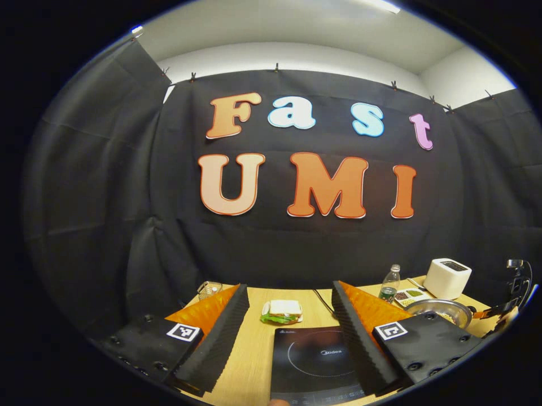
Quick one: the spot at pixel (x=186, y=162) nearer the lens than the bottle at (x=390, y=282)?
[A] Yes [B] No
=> [B]
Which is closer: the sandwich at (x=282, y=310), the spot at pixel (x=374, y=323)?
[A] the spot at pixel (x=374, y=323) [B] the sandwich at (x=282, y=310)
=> [A]
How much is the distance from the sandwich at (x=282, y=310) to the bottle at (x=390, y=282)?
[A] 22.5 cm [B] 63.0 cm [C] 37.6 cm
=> [C]
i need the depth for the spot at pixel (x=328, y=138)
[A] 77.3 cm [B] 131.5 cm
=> [A]
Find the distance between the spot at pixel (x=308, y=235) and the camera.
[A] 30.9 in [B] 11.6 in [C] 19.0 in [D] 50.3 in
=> [A]
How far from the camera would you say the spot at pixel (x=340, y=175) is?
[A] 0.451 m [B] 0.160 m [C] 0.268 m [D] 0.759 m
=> [D]
